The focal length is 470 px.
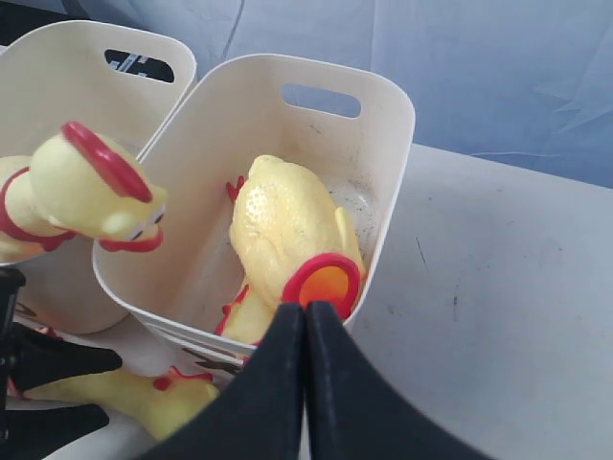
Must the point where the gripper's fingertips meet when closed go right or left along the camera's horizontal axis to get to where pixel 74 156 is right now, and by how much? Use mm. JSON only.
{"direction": "left", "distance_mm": 81}

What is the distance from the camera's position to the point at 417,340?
396 mm

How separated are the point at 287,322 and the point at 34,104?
0.445 m

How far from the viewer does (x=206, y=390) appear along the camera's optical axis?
0.358 metres

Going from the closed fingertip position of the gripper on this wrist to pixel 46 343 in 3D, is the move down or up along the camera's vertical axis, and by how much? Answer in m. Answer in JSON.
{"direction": "down", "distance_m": 0.048}

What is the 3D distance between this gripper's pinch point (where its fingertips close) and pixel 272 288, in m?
0.178

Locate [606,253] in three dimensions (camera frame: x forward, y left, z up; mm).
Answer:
(439, -278, -39)

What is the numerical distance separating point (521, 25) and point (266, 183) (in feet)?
1.157

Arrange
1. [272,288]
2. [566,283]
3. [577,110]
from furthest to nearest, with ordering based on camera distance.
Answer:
[577,110]
[566,283]
[272,288]

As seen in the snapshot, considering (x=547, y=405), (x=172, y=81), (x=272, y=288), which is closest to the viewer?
(x=272, y=288)

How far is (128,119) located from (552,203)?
44.8cm

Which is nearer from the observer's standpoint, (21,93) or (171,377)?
(171,377)

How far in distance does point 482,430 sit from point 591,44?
0.391 meters

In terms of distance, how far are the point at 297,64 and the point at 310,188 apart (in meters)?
0.131

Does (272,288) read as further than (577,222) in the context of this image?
No

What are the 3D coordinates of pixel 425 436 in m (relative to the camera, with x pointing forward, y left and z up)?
(0.062, -0.016, -0.030)

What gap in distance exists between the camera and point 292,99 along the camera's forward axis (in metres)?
0.507

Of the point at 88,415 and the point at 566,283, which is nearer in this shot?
the point at 88,415

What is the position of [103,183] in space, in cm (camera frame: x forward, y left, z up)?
(17.0, 7.2, 1.0)

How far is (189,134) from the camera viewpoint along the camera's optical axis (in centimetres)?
38.1

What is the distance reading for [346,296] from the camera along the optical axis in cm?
28.0

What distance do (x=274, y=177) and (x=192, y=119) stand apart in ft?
0.330

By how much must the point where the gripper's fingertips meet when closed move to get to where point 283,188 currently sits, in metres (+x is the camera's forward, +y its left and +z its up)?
(0.199, 0.013, 0.047)

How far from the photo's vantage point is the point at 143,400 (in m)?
0.339

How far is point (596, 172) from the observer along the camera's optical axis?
23.67 inches

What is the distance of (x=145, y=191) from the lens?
0.169 metres

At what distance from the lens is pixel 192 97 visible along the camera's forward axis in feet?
1.225
